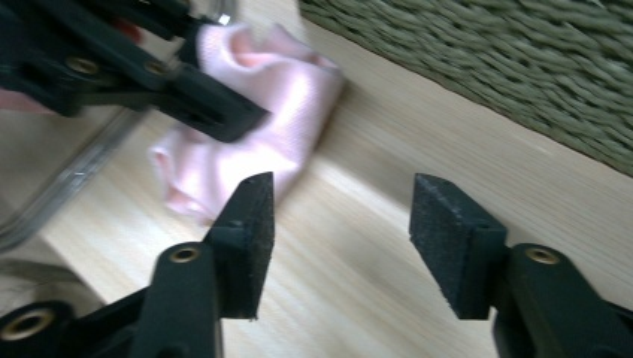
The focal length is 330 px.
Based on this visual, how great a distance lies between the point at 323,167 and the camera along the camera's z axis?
0.511 ft

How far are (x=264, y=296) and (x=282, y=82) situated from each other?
0.304 ft

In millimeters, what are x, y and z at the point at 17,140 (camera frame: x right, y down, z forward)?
(-172, -22, 186)

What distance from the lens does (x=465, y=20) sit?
0.376 feet

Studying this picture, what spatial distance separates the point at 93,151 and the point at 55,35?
0.316ft

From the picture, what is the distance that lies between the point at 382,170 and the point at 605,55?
0.277 ft

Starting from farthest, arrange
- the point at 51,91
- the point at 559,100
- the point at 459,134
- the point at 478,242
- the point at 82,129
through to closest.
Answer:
the point at 82,129
the point at 459,134
the point at 559,100
the point at 51,91
the point at 478,242

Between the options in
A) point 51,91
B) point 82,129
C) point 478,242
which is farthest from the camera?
point 82,129

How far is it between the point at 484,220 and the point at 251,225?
54mm

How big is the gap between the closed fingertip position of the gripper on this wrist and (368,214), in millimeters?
38

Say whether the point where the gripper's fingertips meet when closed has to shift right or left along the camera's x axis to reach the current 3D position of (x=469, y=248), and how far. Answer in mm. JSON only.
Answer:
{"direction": "right", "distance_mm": 25}

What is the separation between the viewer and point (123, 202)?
166 millimetres

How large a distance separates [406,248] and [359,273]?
0.93 inches

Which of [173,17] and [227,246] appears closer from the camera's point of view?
[227,246]

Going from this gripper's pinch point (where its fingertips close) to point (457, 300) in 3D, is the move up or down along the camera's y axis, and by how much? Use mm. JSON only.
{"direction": "down", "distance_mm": 21}

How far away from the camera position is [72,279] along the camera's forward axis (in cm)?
22.1

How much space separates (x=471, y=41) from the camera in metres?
0.122

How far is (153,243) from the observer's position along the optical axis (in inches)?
6.23

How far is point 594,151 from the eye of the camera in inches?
5.23

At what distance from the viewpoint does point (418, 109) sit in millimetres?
156

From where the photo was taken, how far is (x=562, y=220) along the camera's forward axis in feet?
0.440

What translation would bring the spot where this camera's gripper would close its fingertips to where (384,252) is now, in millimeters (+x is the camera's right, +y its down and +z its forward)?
(21, 24, 29)

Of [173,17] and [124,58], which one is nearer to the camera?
[124,58]

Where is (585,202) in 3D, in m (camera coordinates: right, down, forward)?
(0.114, 0.009, 0.135)

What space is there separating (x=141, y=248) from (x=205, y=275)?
4.58 inches

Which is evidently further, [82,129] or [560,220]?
[82,129]

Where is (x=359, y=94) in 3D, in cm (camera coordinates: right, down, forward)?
(2.2, -4.3, 16.3)
